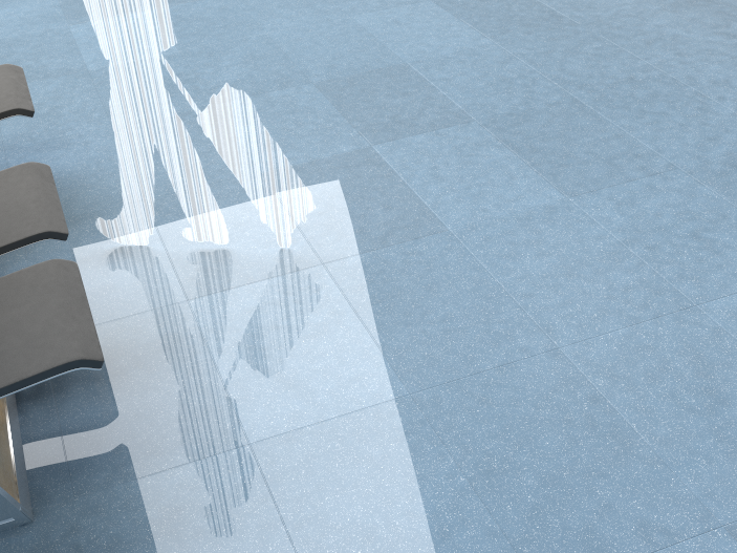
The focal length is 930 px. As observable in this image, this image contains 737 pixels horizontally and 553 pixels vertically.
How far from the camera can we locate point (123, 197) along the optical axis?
3.31 m

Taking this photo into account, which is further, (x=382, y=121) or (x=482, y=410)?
(x=382, y=121)

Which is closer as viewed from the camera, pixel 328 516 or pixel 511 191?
pixel 328 516

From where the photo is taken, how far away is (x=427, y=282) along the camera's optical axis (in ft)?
10.4

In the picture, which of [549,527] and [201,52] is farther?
[201,52]

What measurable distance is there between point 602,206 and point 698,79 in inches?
48.6

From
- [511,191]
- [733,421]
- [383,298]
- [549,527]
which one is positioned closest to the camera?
[549,527]

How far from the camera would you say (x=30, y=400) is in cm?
275

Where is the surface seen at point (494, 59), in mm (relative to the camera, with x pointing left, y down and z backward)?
(-615, -1066, -4656)

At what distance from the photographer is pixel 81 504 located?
2411 mm

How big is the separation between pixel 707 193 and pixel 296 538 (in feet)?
6.98

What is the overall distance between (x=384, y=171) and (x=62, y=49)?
91.4 inches

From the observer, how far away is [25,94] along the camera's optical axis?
143 inches

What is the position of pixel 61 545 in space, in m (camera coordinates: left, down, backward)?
(0.78, 0.68, -2.30)

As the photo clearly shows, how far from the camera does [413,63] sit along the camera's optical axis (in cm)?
467

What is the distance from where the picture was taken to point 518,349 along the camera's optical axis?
286cm

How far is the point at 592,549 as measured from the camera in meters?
2.25

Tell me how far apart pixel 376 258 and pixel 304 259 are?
257 mm

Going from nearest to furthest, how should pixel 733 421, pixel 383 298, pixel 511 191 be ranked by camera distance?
1. pixel 733 421
2. pixel 383 298
3. pixel 511 191

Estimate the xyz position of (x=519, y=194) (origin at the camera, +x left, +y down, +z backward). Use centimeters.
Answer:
(-57, -31, -360)

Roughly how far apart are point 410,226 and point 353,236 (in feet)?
0.71

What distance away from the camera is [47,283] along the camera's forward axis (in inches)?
99.6

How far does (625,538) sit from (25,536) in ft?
4.93
